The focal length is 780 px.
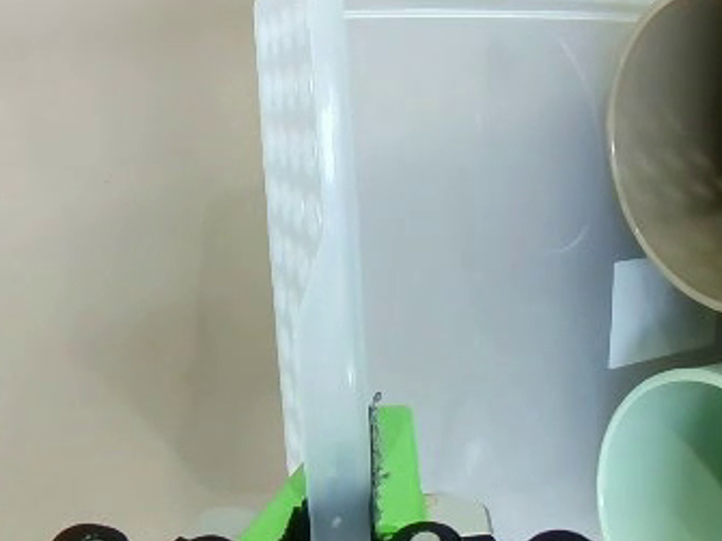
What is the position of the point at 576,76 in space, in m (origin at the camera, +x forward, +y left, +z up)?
(0.238, -0.069, 0.062)

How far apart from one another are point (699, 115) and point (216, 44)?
0.147 metres

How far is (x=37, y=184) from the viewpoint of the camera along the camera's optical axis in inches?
8.55

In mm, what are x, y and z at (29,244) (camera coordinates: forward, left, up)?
(220, 100, 7)

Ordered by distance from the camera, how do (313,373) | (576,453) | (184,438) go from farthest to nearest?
(576,453) → (184,438) → (313,373)

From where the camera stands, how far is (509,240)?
0.816 feet

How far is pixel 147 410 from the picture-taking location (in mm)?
240

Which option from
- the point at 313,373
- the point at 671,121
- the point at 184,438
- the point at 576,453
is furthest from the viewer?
the point at 576,453

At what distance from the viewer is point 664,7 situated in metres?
0.187

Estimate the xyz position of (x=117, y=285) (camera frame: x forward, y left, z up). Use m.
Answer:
(0.229, 0.074, -0.005)

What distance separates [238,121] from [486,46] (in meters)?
0.079

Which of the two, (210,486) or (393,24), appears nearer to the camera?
(393,24)

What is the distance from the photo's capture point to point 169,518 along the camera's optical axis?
0.822 feet

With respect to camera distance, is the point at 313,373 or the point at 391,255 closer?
the point at 313,373

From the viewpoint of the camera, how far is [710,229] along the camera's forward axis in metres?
0.219

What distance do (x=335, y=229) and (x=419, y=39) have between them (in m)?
0.115

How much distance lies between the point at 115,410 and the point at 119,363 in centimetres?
1.6

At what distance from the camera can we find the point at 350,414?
13.8 cm

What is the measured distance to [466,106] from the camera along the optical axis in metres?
0.234

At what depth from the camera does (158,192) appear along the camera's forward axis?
22.6cm

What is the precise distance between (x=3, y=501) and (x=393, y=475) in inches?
6.59

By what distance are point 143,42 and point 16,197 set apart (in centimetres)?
6.0

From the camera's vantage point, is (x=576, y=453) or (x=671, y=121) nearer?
(x=671, y=121)
